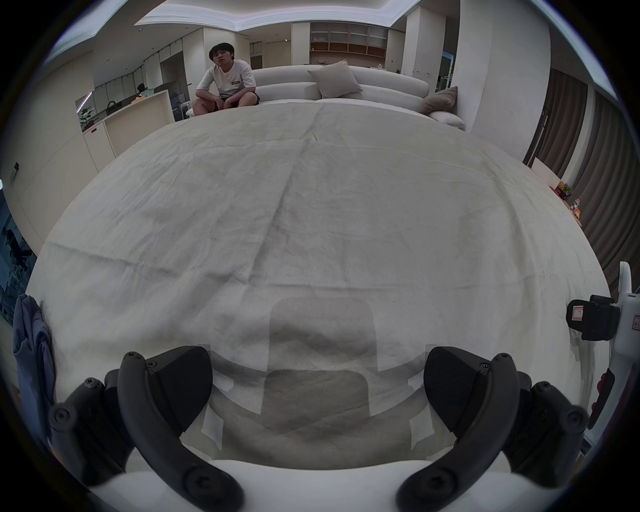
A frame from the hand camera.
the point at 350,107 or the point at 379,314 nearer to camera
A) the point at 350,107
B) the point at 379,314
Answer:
B
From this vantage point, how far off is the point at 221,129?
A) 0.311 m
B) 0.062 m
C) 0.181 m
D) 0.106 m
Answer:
A
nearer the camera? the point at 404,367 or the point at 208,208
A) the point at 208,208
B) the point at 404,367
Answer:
B
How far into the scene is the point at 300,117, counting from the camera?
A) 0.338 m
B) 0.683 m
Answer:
A
